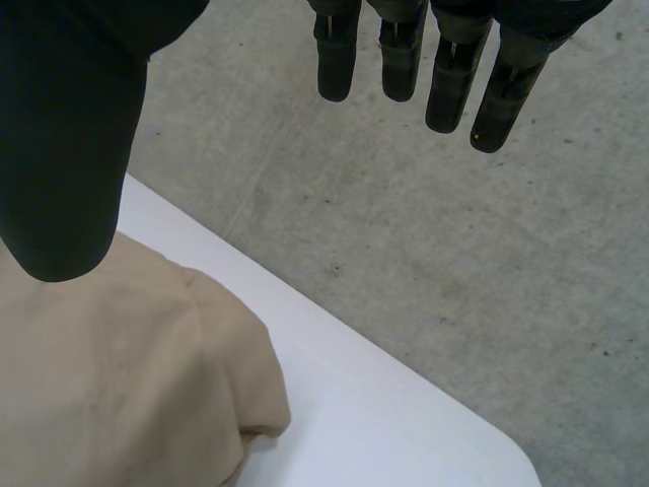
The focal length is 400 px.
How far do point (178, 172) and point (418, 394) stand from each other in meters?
0.578

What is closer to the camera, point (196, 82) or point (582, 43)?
point (582, 43)

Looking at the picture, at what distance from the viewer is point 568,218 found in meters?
0.609

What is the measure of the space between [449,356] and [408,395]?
11.9cm

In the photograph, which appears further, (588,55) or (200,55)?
(200,55)

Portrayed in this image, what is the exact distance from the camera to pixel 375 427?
496 mm

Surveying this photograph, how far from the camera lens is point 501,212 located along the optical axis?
0.630 meters

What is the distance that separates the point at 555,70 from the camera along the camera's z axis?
22.89 inches

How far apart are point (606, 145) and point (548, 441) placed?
0.489m

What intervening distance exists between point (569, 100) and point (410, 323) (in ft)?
1.388

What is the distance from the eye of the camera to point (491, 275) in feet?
2.130

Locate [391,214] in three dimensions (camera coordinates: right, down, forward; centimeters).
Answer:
(11.9, -4.3, 67.3)

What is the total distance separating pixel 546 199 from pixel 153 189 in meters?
0.690

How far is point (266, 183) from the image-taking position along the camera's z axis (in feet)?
2.353

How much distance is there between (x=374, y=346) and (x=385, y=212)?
9.32 inches

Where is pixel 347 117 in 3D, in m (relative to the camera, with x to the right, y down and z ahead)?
(0.044, -0.204, 0.664)

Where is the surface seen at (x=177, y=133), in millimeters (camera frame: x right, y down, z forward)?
(-267, -199, 743)

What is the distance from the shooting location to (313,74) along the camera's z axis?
2.187 ft

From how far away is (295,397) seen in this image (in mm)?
458

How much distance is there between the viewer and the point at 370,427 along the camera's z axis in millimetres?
491
